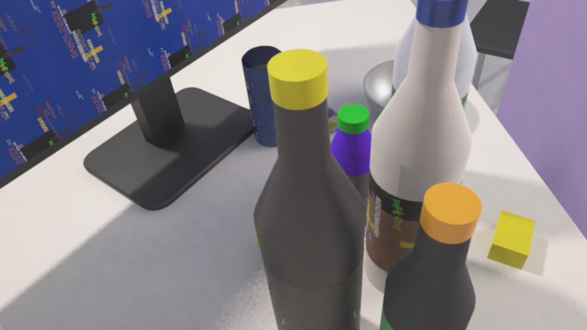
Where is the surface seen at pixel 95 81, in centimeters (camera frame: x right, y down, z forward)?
(-22.3, -9.4, 50.8)

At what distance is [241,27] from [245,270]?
36.4 centimetres

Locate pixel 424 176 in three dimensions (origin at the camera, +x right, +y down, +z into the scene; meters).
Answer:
(0.096, 0.008, 0.331)

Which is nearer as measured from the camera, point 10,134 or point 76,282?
point 10,134

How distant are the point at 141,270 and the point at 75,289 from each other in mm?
72

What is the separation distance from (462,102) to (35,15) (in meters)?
0.421

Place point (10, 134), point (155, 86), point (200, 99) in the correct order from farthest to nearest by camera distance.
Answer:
point (200, 99) → point (155, 86) → point (10, 134)

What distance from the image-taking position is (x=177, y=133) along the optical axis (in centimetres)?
65.6

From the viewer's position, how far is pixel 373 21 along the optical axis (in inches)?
34.23

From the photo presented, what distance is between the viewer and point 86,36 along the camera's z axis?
479 millimetres

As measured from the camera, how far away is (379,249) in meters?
0.417

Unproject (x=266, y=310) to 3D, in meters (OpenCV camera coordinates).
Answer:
(-0.027, 0.147, 0.458)

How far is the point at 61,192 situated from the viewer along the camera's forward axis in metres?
0.602

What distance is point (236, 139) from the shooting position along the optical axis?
0.636 m

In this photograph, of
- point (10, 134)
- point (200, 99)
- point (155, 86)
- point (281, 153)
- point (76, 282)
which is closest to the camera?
point (281, 153)

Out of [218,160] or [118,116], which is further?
[118,116]

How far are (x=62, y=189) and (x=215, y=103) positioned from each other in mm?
248

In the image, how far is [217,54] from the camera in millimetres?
825

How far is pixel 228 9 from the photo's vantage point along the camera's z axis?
24.85 inches

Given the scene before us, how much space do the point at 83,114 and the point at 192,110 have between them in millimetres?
201

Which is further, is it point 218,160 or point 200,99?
point 200,99

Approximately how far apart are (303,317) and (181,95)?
486 millimetres

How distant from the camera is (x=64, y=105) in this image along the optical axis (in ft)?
1.602
